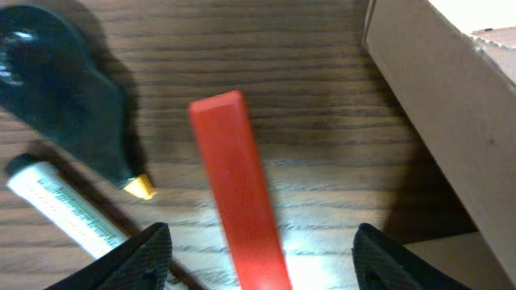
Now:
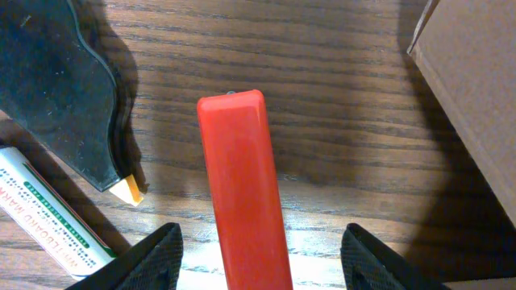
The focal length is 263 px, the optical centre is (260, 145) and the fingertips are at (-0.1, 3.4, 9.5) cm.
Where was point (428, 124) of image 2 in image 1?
[391, 103]
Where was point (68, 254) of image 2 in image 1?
[99, 245]
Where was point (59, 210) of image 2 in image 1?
[88, 209]
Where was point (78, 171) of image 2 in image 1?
[99, 175]
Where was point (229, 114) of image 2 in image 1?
[215, 114]
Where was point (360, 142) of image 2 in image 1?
[334, 126]
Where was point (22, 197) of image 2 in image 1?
[59, 200]
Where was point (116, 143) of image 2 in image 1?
[127, 149]
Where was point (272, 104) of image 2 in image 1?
[254, 101]
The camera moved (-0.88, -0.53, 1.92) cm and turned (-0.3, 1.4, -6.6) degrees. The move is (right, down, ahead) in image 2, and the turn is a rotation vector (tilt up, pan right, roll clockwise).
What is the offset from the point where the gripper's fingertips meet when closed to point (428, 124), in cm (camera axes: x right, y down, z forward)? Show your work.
In image 1: (391, 103)
Lens distortion: small
With the camera's turn undone = (391, 103) rotated by (0.3, -1.4, 6.6) degrees = (387, 117)
Disparity in x = 387 - 428 = -41 px
Pixels from centre = 387 - 260 = 127 px
Depth = (focal length * move right - pixels from centre * move ahead) / disparity = (263 * (-0.88) - 127 * 1.92) / (-41) = (-231.44 - 243.84) / (-41) = -475.28 / (-41) = 11.6 cm
Right of the camera = (x - centre x) * depth / focal length = (428 - 260) * 11.6 / 263 = 7.4 cm
Down from the camera = (y - centre y) * depth / focal length = (124 - 145) * 11.6 / 263 = -0.9 cm
From the fingertips = (right, down, depth) - fingertips = (7.4, -0.9, 11.6) - (-0.1, 3.4, 9.5) = (7.5, -4.3, 2.1) cm
If I closed now, would that point be between the fingertips? no
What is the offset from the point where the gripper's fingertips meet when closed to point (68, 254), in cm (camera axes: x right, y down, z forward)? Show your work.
In image 1: (99, 245)
Lens distortion: small
With the camera's turn undone = (99, 245) rotated by (0.3, -1.4, 6.6) degrees = (80, 225)
Disparity in y = 225 - 254 = -29 px
Pixels from centre = 225 - 145 = 80 px
Depth = (focal length * move down - pixels from centre * move ahead) / disparity = (263 * (-0.53) - 80 * 1.92) / (-29) = (-139.39 - 153.6) / (-29) = -292.99 / (-29) = 10.1 cm
Right of the camera = (x - centre x) * depth / focal length = (68 - 260) * 10.1 / 263 = -7.4 cm
Down from the camera = (y - centre y) * depth / focal length = (254 - 145) * 10.1 / 263 = 4.2 cm
From the fingertips = (right, down, depth) - fingertips = (-7.4, 4.2, 10.1) - (-0.1, 3.4, 9.5) = (-7.3, 0.8, 0.6) cm
If I closed now, would that point be between the fingertips? no
